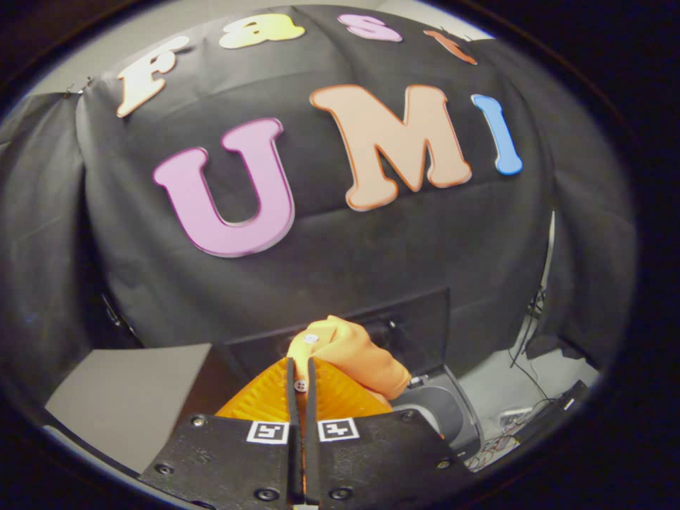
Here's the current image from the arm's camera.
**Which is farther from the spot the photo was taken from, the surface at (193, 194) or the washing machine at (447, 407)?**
surface at (193, 194)

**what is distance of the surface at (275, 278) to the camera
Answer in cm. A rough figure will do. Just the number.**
48

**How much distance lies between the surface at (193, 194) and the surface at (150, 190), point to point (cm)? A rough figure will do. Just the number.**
12

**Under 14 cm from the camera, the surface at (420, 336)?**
No.

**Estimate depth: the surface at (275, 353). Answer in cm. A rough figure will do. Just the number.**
30

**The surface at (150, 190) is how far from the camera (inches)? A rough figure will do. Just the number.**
15

